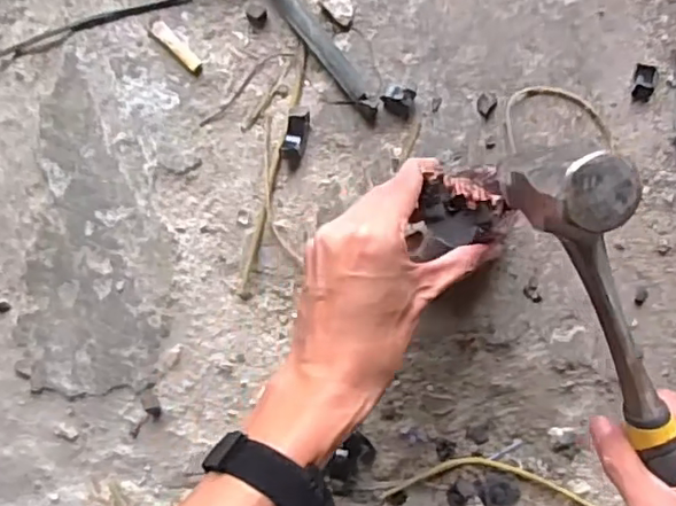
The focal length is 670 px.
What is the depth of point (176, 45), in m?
0.46
